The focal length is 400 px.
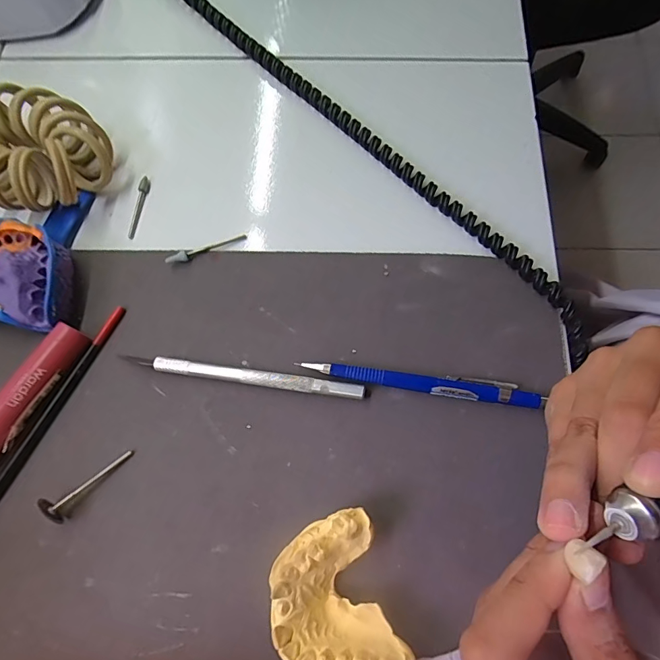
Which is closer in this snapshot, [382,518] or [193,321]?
[382,518]

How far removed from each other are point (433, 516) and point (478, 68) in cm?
31.8

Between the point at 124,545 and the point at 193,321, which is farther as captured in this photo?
the point at 193,321

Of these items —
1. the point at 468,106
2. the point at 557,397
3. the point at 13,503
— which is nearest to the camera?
the point at 557,397

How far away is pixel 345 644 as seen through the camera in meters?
0.16

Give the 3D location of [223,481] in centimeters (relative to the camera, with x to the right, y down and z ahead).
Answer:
(-5.4, 7.9, 20.9)

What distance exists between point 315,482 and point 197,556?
6.7cm

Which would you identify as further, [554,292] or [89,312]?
[89,312]

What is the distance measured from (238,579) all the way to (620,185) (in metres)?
1.55

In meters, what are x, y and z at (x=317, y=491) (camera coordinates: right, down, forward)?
(-0.006, 0.083, 0.202)

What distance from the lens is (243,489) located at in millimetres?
206

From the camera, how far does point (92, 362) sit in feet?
0.79

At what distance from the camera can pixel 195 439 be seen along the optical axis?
219 millimetres

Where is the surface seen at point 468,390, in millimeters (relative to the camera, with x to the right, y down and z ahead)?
(73, 32, 204)

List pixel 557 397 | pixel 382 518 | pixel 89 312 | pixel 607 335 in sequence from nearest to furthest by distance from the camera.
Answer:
1. pixel 557 397
2. pixel 382 518
3. pixel 89 312
4. pixel 607 335

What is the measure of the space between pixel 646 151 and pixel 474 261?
54.33 inches

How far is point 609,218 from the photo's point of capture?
1.32 m

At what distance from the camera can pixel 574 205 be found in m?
1.30

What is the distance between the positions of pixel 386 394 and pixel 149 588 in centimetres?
14.9

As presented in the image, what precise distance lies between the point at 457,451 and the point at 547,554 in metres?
0.09

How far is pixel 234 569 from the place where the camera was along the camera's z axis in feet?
0.63

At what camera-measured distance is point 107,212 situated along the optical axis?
0.28 meters

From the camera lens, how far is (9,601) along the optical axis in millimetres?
199
